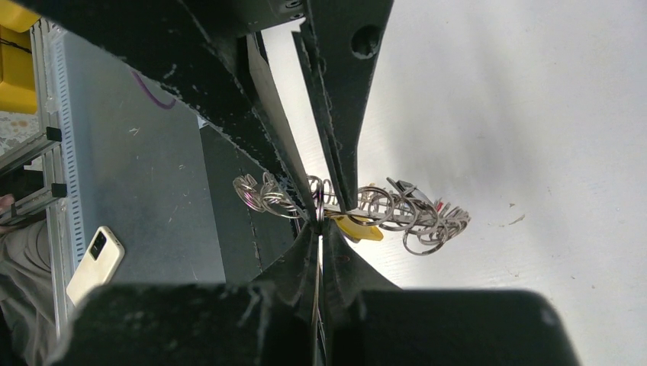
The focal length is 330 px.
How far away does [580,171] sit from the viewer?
318mm

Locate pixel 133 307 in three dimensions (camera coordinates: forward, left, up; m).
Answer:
(0.032, 0.018, -0.012)

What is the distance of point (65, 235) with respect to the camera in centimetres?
66.9

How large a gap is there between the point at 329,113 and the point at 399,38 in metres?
0.359

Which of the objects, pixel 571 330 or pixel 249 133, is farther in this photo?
pixel 571 330

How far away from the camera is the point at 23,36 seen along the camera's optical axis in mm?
1852

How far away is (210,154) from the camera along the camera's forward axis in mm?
516

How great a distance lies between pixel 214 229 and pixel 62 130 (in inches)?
18.55

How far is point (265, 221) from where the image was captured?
46.6cm

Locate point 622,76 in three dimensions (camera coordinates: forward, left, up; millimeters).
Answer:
(309, -282, 104)

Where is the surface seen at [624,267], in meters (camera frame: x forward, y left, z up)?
(0.300, -0.276, -0.075)

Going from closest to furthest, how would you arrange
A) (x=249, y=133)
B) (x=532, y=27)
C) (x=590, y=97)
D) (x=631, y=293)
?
(x=249, y=133)
(x=631, y=293)
(x=590, y=97)
(x=532, y=27)

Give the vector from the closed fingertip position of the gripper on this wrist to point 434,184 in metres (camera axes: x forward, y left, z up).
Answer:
(0.224, -0.127, 0.019)

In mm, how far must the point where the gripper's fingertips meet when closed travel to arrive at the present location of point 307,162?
299

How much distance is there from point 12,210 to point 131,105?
40.6 centimetres

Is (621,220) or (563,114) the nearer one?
(621,220)

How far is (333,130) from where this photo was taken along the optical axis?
9.9cm

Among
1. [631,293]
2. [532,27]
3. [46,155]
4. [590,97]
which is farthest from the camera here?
[46,155]

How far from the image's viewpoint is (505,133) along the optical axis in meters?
0.347

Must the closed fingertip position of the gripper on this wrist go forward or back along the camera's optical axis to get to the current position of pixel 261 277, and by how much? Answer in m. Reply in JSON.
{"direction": "back", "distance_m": 0.064}

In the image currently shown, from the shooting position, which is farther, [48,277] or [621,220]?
[48,277]

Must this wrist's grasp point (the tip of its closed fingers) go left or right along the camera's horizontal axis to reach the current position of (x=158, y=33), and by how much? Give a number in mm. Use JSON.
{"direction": "left", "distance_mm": 30}

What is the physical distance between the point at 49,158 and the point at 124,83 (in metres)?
0.270

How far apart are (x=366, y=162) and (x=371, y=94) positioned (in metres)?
0.085

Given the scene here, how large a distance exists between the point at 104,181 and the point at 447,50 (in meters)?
0.637

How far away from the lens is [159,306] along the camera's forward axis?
3.2 cm

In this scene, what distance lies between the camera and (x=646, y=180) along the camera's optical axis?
0.975ft
